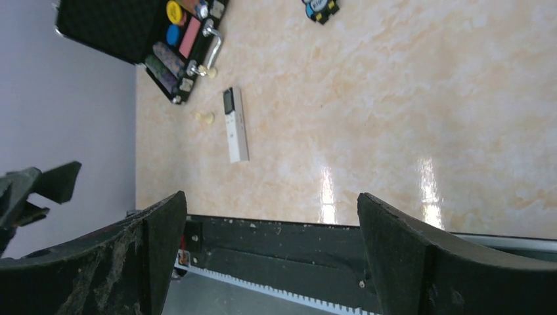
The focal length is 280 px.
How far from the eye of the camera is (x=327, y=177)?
44.4 cm

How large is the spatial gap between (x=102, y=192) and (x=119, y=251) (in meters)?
0.913

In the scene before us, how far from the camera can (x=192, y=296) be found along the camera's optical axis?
651mm

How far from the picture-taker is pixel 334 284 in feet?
1.379

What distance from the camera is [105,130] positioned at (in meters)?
0.874

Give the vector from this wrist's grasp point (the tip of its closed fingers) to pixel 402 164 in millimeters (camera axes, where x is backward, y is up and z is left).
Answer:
(-224, 14, -167)

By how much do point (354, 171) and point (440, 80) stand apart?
0.161 meters

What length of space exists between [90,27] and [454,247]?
2.940ft

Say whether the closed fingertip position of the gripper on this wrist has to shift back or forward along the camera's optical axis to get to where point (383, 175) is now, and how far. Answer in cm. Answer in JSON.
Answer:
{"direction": "forward", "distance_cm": 23.9}

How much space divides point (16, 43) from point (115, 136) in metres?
0.325

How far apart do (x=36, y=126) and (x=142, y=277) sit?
34.92 inches

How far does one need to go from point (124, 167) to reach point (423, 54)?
0.888 meters

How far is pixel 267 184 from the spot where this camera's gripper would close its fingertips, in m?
0.376

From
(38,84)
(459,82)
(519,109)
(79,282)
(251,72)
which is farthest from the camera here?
(38,84)

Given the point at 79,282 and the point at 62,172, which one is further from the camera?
the point at 62,172

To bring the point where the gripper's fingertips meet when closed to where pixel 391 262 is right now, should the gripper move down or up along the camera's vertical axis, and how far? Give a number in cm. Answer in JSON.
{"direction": "down", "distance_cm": 1.8}

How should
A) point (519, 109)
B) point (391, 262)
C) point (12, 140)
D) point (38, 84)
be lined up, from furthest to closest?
point (38, 84)
point (12, 140)
point (519, 109)
point (391, 262)

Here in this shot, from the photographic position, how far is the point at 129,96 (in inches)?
36.93

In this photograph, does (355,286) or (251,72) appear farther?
(251,72)

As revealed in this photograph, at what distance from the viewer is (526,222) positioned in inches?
11.44

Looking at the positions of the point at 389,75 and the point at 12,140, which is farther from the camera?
the point at 12,140

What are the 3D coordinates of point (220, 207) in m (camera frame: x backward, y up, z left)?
(-0.609, -0.102, 0.125)

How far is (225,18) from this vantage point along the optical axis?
0.625 m

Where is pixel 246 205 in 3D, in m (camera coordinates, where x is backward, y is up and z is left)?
(-0.557, -0.091, 0.063)

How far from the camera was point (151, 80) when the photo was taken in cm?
83.9

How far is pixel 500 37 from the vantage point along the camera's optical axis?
0.311m

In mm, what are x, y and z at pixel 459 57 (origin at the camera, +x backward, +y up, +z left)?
(-335, 122, -216)
